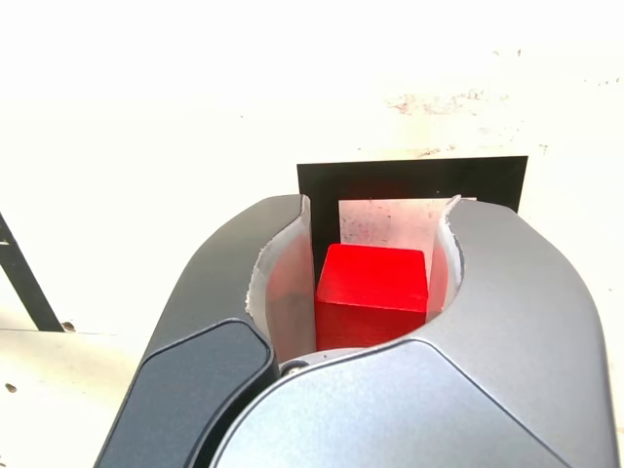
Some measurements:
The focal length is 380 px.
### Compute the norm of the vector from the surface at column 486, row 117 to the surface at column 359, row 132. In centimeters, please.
5.1

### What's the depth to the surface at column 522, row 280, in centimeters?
7.2

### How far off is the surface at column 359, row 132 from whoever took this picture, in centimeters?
16.2

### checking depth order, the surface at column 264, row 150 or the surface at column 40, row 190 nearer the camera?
surface at column 264, row 150

